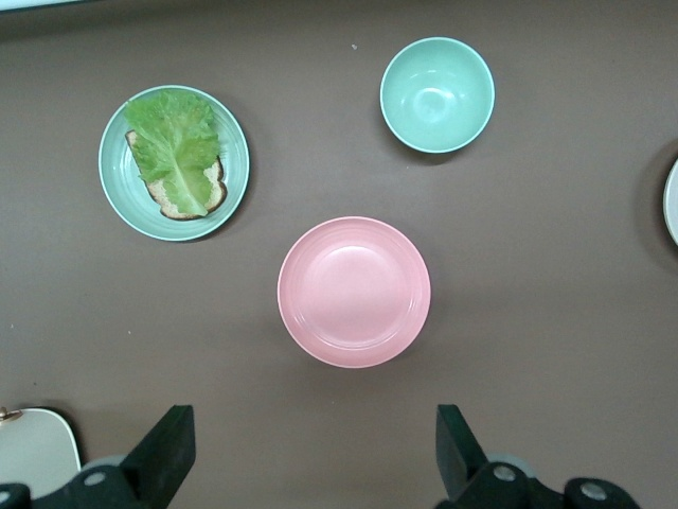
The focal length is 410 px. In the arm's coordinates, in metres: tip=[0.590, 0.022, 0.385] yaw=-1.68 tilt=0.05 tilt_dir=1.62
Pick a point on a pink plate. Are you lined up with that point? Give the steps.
Pink plate: at (354, 285)
Spot straight below the gripper: (349, 277)
Error right in the image ≈ 0.006 m
Error up in the image ≈ -0.011 m
Image right, in the arm's axes = (cos(yaw), sin(yaw)) = (cos(-1.68), sin(-1.68)) = (-0.109, -0.994)
Image up, in the arm's axes = (-sin(yaw), cos(yaw)) = (0.994, -0.109)
Move = error right × image right + error up × image up = 0.006 × (-0.109, -0.994) + (-0.011) × (0.994, -0.109) = (-0.012, -0.005) m
Goal = tip + move = (0.590, 0.022) + (-0.012, -0.005) = (0.578, 0.017) m
Length of the move = √((-0.012)² + (-0.005)²) = 0.013 m
Lined up (within 0.02 m)? 0.013 < 0.02, so yes
